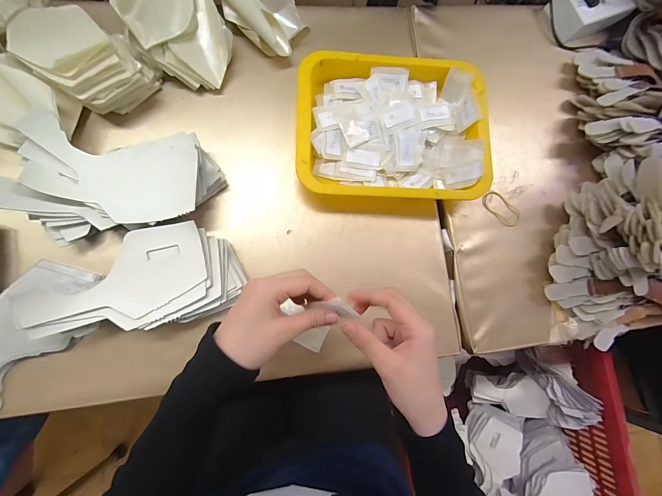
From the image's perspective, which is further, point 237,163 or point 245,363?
point 237,163

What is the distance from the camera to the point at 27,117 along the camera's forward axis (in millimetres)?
333

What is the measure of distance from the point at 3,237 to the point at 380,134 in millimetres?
471

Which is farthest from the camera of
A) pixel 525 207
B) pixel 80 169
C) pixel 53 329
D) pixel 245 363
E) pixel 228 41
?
pixel 525 207

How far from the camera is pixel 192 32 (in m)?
0.390

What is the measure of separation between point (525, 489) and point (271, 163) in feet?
2.645

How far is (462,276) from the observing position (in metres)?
0.418

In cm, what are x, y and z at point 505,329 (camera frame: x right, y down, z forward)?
(23.9, 11.1, 41.7)

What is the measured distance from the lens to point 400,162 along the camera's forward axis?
1.346 feet

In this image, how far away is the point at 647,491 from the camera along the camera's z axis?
122.5 cm

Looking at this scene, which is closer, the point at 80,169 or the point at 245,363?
the point at 245,363

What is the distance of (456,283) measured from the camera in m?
0.418

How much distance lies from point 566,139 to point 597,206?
12.9 cm

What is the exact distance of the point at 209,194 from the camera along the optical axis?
0.391 metres

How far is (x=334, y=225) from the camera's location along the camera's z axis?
0.412 meters

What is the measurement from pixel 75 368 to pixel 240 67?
43.3 centimetres

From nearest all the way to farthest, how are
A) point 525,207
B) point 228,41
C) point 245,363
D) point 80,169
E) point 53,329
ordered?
1. point 245,363
2. point 53,329
3. point 80,169
4. point 228,41
5. point 525,207

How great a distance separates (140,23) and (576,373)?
971 mm

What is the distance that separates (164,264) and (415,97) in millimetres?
394

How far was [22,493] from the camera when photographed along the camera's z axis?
84.6 cm

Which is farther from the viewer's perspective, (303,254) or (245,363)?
(303,254)

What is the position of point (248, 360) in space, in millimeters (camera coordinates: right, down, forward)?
(-67, 92, 249)

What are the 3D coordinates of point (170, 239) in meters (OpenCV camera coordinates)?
(-0.183, -0.010, 0.347)
